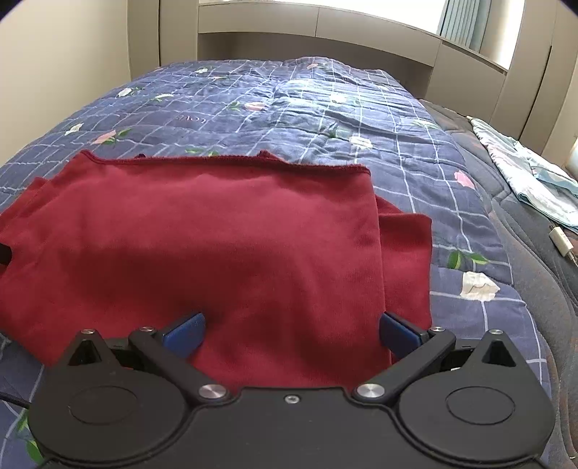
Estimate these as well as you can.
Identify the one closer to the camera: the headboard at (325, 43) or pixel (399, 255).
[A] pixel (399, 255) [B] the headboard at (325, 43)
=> [A] pixel (399, 255)
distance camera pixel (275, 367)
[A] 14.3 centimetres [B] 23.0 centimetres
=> [A] 14.3 centimetres
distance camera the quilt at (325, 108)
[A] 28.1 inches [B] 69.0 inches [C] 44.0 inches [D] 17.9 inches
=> [D] 17.9 inches
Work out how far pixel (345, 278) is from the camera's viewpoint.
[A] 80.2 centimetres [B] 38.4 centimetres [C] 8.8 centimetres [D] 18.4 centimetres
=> [D] 18.4 centimetres
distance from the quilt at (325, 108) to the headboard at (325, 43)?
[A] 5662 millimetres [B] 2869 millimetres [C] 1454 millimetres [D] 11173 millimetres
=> [C] 1454 millimetres
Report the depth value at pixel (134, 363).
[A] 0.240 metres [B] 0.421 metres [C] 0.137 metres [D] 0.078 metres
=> [D] 0.078 metres
